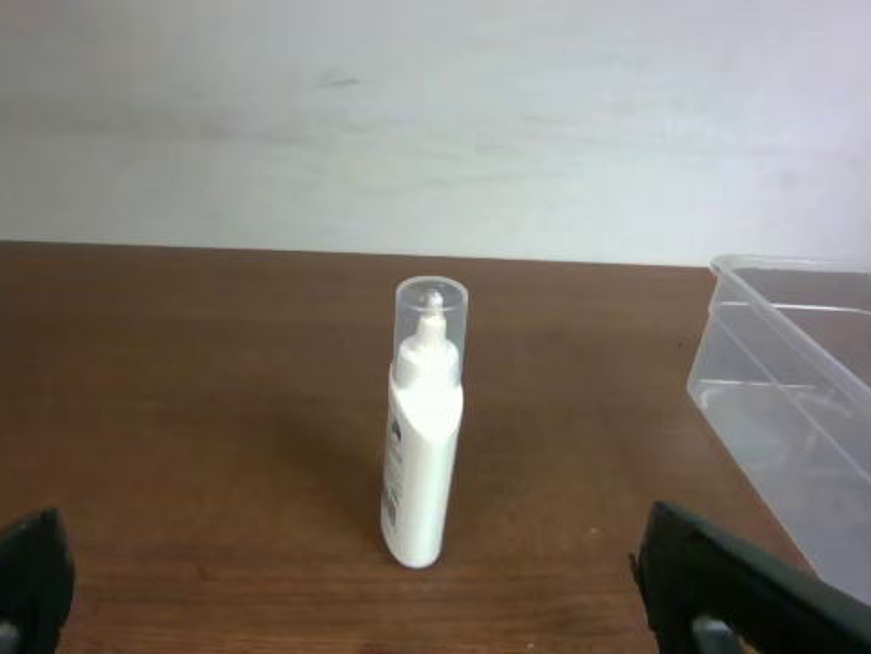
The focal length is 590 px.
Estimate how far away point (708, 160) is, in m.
0.568
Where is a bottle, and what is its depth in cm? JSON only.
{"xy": [425, 393], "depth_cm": 24.5}
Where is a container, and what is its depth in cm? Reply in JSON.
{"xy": [813, 387], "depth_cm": 28.9}
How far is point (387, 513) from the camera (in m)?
0.283
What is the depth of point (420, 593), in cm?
27.8
